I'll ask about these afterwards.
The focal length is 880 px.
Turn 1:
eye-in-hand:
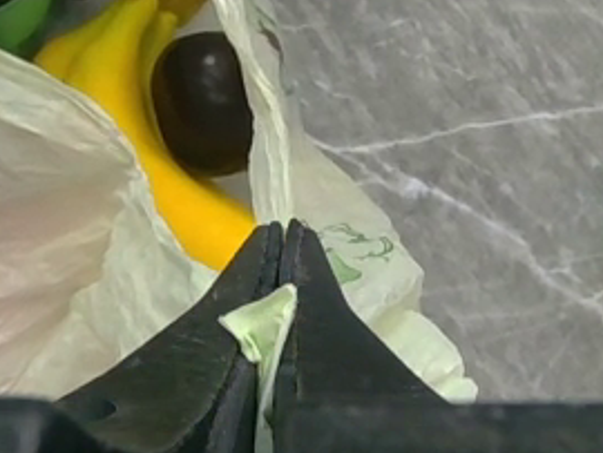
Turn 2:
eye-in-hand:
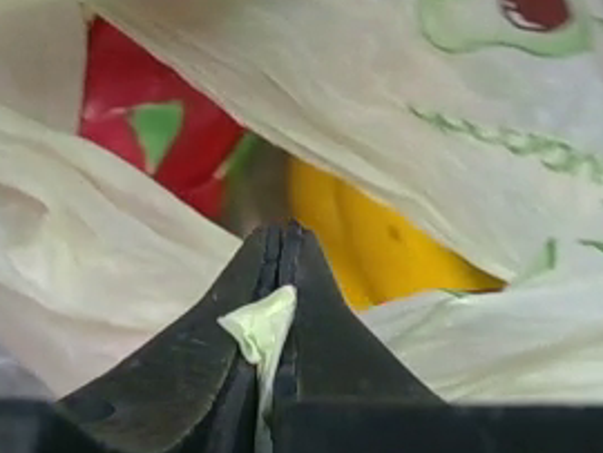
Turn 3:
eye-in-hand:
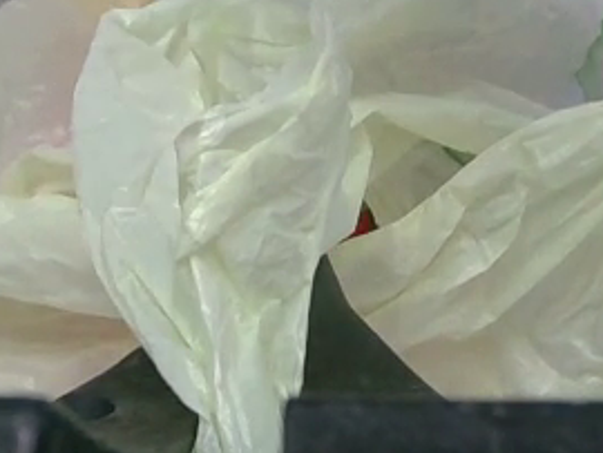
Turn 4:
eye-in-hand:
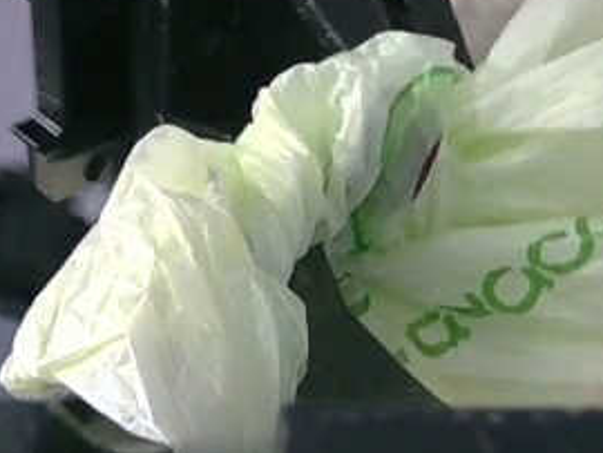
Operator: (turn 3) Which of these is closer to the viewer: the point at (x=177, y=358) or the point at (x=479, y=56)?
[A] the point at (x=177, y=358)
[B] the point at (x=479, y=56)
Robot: A
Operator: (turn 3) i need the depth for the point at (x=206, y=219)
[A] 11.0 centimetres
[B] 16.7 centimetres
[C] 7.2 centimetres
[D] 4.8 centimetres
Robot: A
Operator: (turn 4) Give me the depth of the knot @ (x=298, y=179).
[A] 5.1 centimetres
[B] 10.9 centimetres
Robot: B
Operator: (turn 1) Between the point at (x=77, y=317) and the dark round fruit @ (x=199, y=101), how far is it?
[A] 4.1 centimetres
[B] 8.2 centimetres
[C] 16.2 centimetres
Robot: C
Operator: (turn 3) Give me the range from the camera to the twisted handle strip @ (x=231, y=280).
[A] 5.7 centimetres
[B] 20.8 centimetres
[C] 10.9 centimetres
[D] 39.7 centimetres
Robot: C
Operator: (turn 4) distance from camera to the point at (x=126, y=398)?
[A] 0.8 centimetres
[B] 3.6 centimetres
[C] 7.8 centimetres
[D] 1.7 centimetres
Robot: C
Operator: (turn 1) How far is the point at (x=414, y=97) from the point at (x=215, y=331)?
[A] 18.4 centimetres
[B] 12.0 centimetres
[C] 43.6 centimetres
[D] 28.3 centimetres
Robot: C
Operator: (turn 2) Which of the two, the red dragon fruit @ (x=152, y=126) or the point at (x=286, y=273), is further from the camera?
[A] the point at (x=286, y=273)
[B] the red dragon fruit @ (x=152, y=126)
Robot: B
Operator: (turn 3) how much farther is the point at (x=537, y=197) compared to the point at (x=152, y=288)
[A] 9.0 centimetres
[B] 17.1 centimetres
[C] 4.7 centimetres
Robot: C
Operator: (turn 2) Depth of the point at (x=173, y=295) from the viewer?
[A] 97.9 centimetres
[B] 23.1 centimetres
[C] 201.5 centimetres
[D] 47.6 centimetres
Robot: B
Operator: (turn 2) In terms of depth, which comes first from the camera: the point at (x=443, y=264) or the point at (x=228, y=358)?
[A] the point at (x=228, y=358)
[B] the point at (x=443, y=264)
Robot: A
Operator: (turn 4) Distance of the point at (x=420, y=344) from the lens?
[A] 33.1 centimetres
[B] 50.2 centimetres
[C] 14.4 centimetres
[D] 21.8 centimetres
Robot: C
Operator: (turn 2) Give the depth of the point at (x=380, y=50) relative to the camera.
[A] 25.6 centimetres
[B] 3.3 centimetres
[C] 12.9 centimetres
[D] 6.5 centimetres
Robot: A
